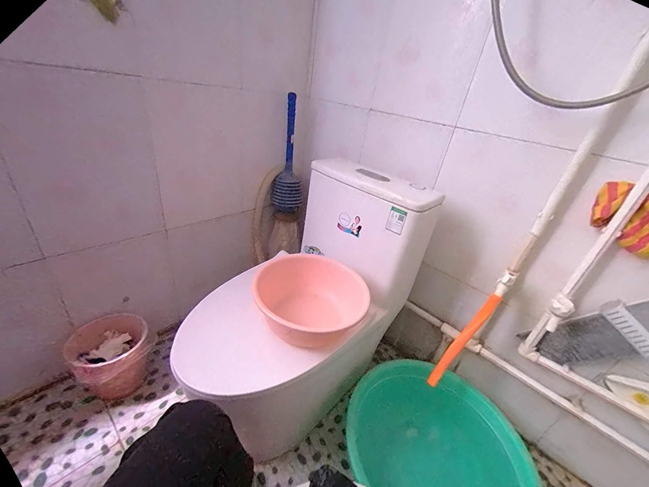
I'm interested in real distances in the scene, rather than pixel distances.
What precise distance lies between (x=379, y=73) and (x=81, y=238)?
3.575ft

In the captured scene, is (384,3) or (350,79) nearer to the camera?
(384,3)

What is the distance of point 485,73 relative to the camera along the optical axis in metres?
0.723

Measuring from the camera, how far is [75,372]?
0.792 metres

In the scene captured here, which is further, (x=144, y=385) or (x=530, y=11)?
(x=144, y=385)

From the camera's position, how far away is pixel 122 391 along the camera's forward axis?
91.0 centimetres

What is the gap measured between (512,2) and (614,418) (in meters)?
1.084

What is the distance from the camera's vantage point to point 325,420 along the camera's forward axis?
2.945ft

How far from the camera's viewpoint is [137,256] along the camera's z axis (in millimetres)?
1048

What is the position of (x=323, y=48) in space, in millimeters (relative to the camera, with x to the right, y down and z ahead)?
(-5, -741, 1042)

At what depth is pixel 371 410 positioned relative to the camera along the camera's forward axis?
0.803 m

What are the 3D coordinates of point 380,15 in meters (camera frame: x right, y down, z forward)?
(0.177, -0.719, 0.864)

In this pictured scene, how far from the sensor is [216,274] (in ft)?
4.253

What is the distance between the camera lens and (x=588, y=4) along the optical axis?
0.582 metres

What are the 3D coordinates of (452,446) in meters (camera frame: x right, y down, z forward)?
(0.353, 0.559, 0.756)

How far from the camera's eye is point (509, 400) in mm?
906

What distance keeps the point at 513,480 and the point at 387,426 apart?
310mm

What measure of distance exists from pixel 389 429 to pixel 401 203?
2.092 feet

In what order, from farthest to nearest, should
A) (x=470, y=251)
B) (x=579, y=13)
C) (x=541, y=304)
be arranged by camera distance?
(x=470, y=251) > (x=541, y=304) > (x=579, y=13)

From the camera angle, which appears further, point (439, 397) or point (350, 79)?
point (350, 79)

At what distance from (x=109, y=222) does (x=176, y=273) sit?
388 millimetres

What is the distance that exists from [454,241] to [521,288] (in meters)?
0.226

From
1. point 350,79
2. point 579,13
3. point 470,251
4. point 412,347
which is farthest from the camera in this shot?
point 412,347
